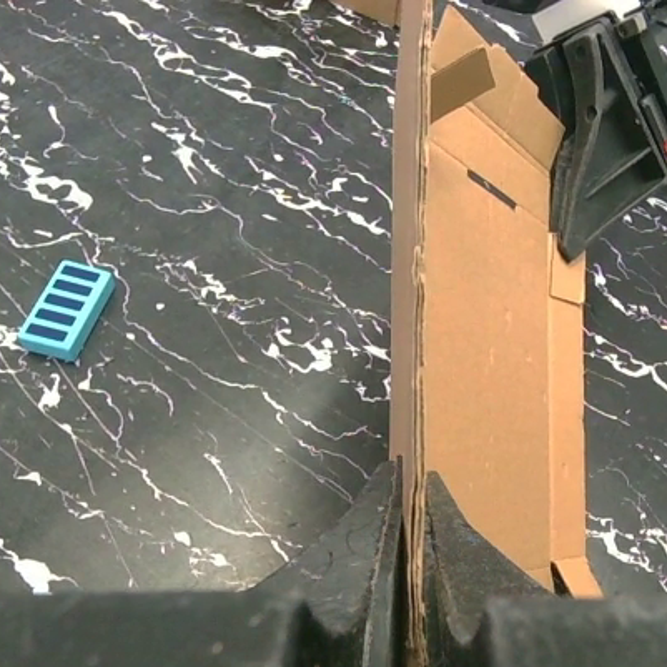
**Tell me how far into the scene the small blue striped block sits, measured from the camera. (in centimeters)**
It's about 36.0 cm away.

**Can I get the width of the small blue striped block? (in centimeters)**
It measures about 3.3 cm.

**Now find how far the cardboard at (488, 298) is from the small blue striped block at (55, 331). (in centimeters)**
I'd say 24.0 cm.

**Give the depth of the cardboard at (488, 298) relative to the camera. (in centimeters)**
Close to 31.1 cm.

